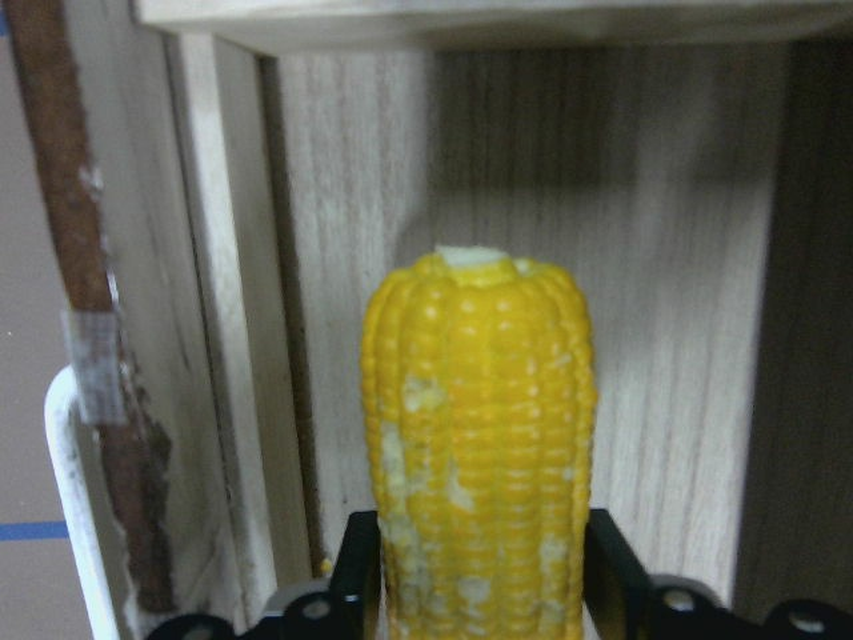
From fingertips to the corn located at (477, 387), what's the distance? 6.1 centimetres
